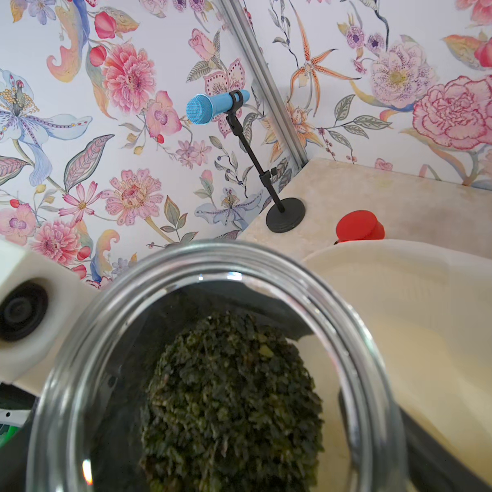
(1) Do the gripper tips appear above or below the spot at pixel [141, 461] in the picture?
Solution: above
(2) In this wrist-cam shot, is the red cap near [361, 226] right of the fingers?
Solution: yes
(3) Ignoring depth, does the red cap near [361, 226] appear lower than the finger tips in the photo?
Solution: no
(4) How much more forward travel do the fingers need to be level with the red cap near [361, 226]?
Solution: approximately 35.6cm
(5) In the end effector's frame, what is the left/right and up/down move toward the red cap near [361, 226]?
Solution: right 23.2cm and down 10.3cm
